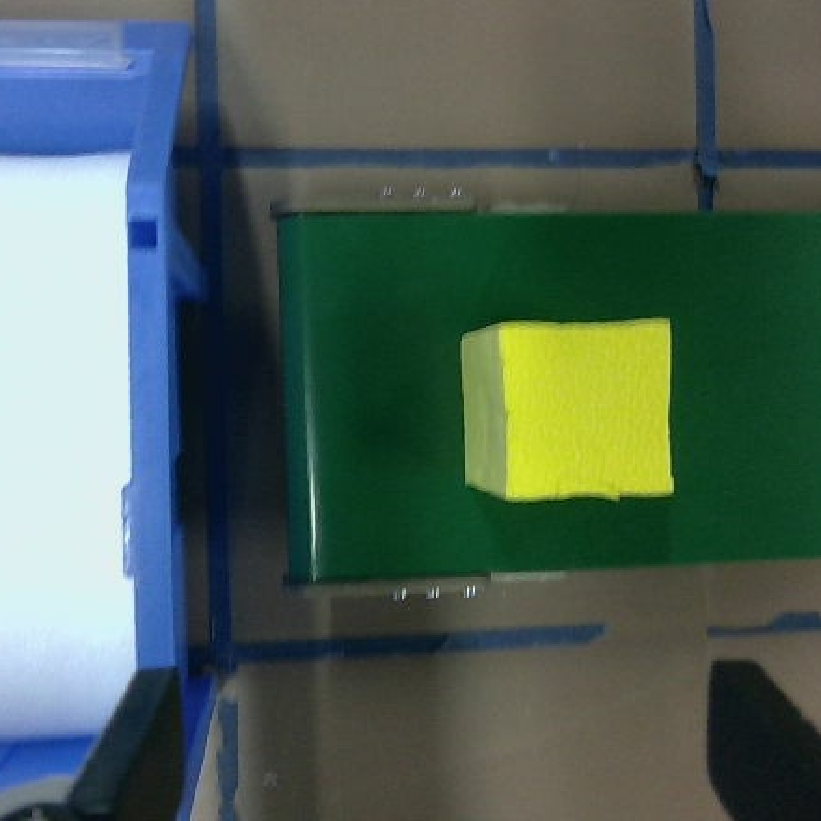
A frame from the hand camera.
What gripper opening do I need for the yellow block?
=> Maybe 77 millimetres.
